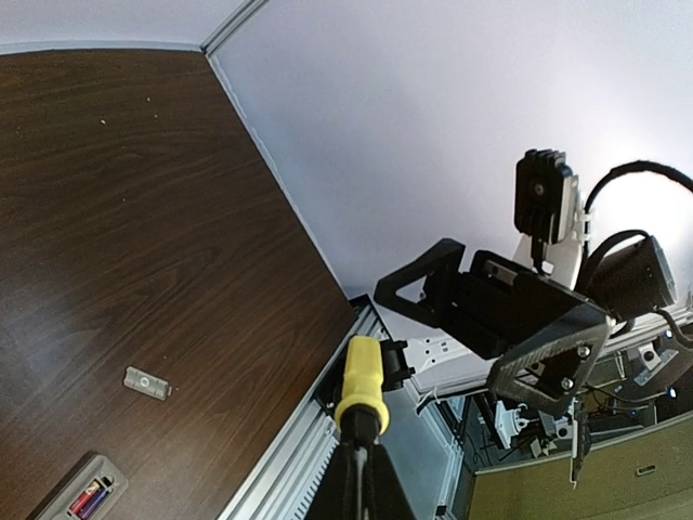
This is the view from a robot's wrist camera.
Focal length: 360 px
**Question:** Depth difference? the spot at pixel (178,207) vs. the spot at pixel (113,244). I need it in cm.
**Answer:** Approximately 10.8 centimeters.

**Question:** The spot at pixel (96,24) or the spot at pixel (416,483): which one is nearer the camera?
**Answer:** The spot at pixel (96,24) sits closer.

**Question:** Find the distance between the spot at pixel (251,342) and the camera. I need it in cm.
**Answer:** The depth is 53.6 centimeters.

**Question:** How far from the camera would you say the spot at pixel (369,280) is in cm?
**Answer:** Maybe 82.4 centimeters.

**Question:** Estimate how far from the lens the spot at pixel (267,392) is. I need it in cm.
**Answer:** 52.5 centimeters.

**Question:** Between the spot at pixel (113,244) and the spot at pixel (267,392), what's the distance in cm?
**Answer:** Somewhere around 31.0 centimeters.

**Question:** Next, the distance between the spot at pixel (251,342) and the spot at pixel (96,24). I need it in cm.
**Answer:** Straight line: 60.8 centimeters.

